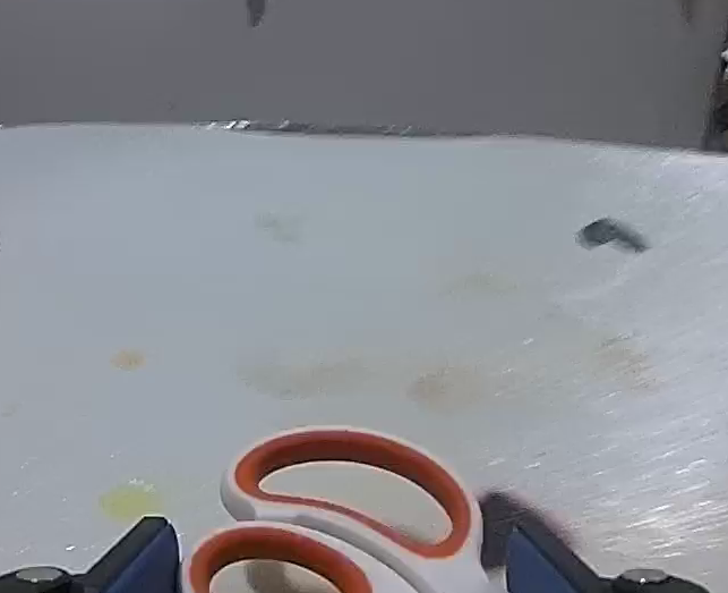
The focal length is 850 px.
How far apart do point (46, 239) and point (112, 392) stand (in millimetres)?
97

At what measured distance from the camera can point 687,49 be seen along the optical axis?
38.41 inches

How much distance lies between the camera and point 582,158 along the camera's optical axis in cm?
40.1

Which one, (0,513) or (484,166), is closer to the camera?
(0,513)

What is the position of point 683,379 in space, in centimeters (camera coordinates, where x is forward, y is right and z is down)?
(25.8, 10.3, 2.6)

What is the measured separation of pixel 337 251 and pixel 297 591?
0.507 feet

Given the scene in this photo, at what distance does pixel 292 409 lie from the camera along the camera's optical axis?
233 millimetres

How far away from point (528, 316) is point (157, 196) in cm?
15.6

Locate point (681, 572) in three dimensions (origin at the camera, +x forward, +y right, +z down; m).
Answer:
(0.191, 0.079, 0.067)

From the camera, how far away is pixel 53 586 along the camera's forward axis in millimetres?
99

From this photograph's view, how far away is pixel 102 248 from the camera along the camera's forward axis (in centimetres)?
30.0

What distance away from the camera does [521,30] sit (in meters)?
0.948

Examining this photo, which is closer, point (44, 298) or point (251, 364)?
point (251, 364)

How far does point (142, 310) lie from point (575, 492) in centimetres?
14.7

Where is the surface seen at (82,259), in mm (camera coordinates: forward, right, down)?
(293, -101, -14)

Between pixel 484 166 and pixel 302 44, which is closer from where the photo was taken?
pixel 484 166

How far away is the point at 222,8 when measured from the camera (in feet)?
2.977

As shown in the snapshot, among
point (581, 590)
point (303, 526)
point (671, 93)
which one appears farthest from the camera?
point (671, 93)

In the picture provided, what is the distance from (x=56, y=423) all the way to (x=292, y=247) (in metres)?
0.118

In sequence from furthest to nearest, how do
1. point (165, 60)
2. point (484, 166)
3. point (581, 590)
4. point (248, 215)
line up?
1. point (165, 60)
2. point (484, 166)
3. point (248, 215)
4. point (581, 590)

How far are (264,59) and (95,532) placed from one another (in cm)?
82.2

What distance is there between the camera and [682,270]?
31.8cm

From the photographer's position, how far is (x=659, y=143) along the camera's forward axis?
1.040m
